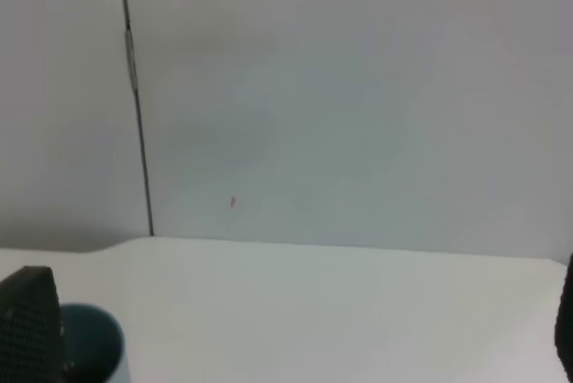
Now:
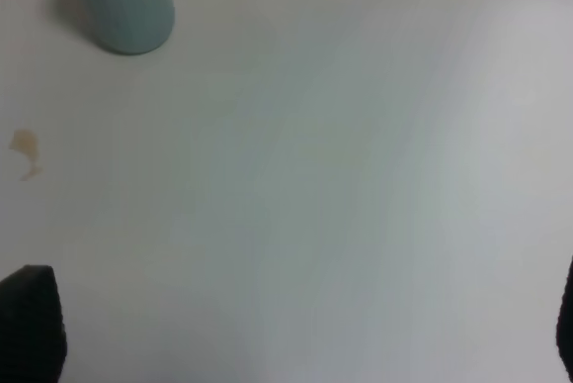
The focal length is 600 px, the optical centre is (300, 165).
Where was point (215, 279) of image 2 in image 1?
out of view
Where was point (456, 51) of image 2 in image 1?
out of view
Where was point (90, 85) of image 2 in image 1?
out of view
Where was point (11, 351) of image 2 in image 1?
on the gripper
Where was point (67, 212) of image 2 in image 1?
out of view
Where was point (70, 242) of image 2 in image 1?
out of view
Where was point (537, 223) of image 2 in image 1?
out of view
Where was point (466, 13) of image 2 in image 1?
out of view
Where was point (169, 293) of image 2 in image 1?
out of view
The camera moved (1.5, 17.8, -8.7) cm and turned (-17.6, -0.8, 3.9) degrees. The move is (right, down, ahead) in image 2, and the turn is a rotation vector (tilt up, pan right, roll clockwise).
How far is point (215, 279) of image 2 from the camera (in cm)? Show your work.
Match in image 1: out of view, so can't triangulate
Depth by eye ≈ 36.7 cm
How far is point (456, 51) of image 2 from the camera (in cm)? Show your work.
Match in image 1: out of view, so can't triangulate
Depth by eye ≈ 49.8 cm
